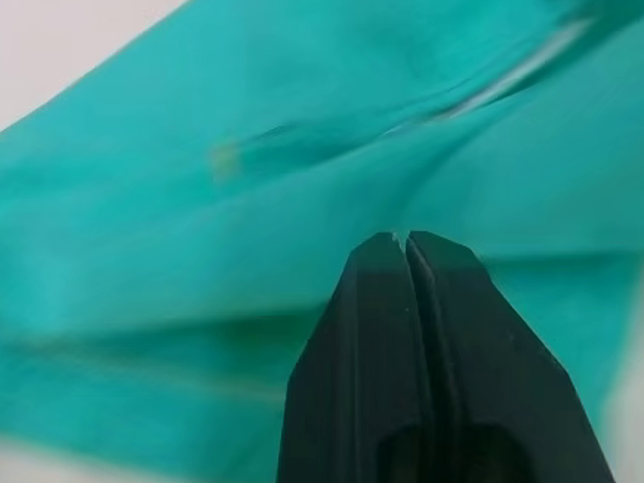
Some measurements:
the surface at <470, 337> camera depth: 6.6 cm.
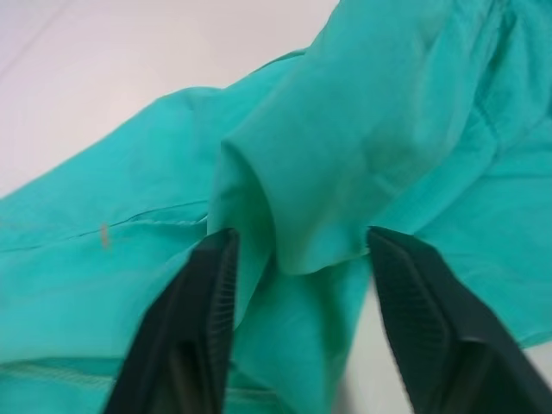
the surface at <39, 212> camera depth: 16.8 cm.
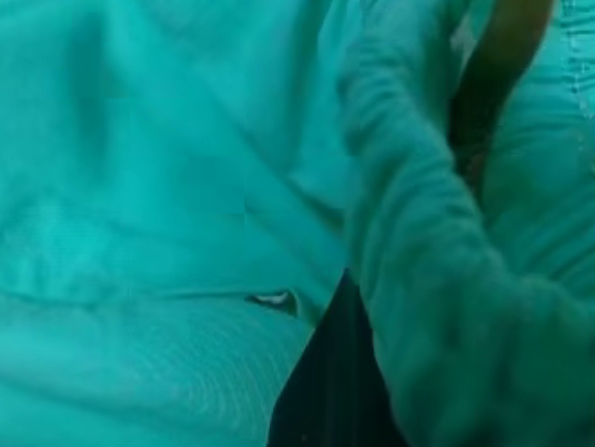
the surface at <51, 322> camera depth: 11.4 cm.
